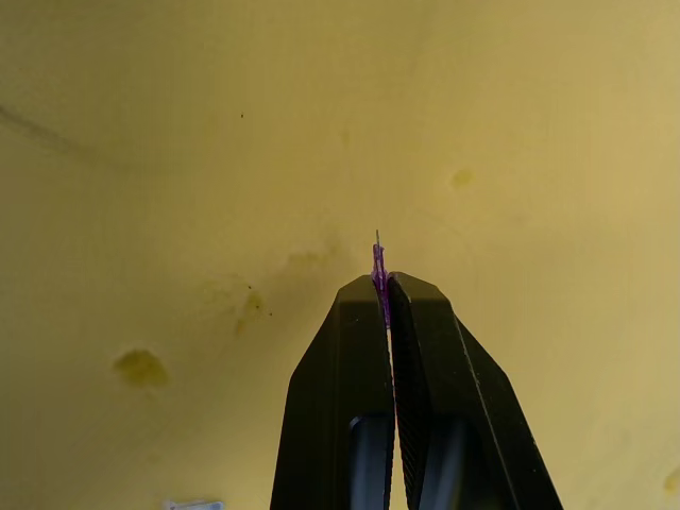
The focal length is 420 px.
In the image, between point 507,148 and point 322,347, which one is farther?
point 507,148

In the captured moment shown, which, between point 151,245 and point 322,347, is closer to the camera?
point 322,347

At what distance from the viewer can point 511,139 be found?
0.128 meters

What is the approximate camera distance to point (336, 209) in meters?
0.115

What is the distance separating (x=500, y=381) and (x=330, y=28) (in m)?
0.087

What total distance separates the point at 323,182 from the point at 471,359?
61mm

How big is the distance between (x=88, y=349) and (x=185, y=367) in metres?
0.025

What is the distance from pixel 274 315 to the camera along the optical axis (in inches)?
4.69

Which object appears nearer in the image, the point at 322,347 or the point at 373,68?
the point at 322,347

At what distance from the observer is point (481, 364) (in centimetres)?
6.9

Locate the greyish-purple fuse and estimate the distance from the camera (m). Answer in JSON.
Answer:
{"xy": [378, 264], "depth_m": 0.106}

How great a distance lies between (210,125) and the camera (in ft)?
0.319

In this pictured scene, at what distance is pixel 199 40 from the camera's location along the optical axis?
9.1 cm

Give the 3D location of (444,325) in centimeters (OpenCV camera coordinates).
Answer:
(1.9, 1.3, 7.2)

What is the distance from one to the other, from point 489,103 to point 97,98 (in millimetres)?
102

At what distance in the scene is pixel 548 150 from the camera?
0.442ft

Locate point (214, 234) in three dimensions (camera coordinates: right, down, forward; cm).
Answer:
(-3.1, -0.4, 10.6)

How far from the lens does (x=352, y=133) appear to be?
10.9 cm
